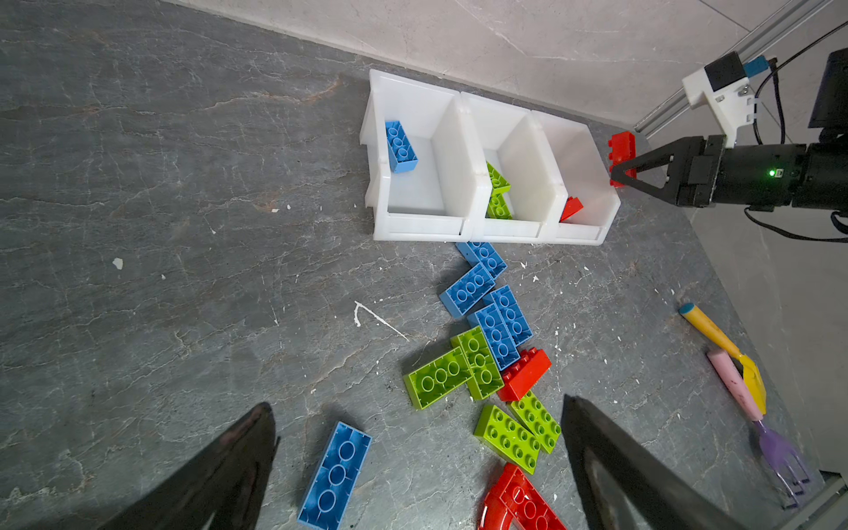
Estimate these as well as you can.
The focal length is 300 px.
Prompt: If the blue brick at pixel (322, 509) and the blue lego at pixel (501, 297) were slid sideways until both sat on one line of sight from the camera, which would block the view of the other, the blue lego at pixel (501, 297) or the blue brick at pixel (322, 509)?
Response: The blue brick

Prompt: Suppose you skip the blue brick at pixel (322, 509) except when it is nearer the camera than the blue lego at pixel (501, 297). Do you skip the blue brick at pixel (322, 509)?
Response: No

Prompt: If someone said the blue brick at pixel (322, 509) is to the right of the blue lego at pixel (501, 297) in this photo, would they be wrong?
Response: Yes

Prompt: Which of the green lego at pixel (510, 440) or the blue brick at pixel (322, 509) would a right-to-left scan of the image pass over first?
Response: The green lego

